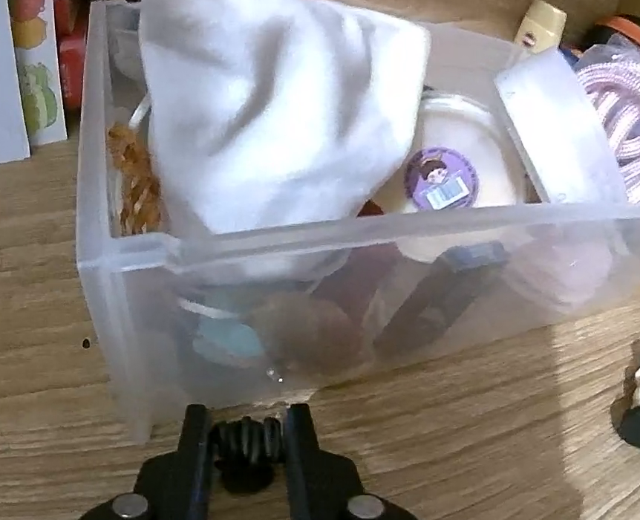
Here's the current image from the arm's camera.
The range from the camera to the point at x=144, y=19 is 8 centimeters.
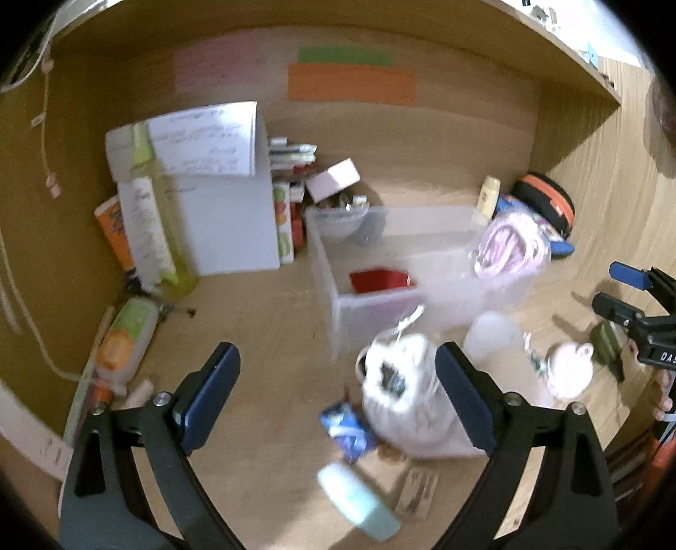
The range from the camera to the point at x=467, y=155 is 42 centimeters.
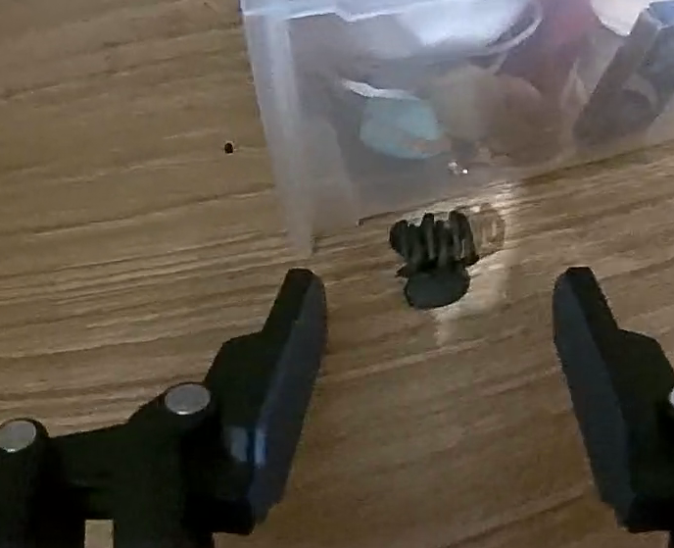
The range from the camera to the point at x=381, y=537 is 12 centimeters.
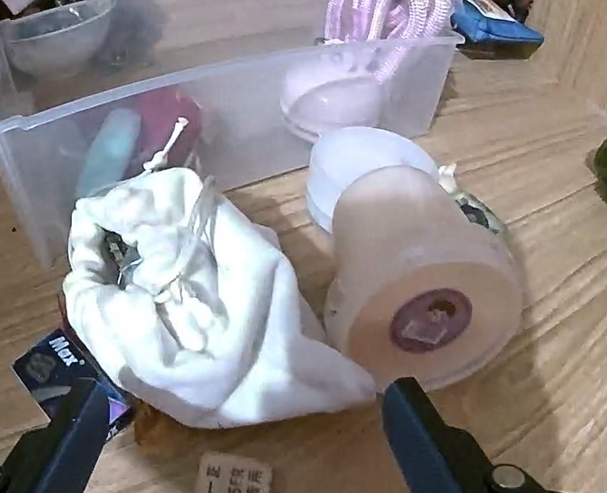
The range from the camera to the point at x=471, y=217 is 22 centimeters.
